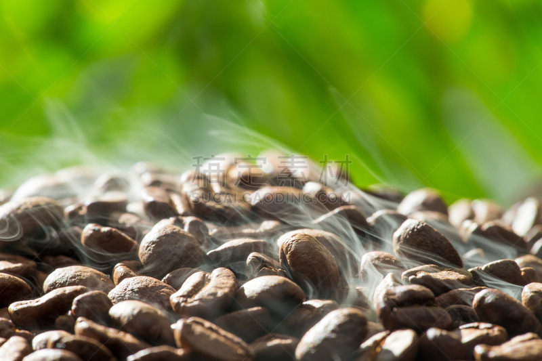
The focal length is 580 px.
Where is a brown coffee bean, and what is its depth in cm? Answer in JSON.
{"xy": [210, 341], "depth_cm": 7.4}
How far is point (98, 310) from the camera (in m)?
0.083
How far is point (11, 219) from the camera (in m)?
0.117
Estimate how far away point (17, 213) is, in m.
0.118
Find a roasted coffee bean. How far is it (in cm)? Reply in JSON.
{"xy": [44, 308], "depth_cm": 8.7}
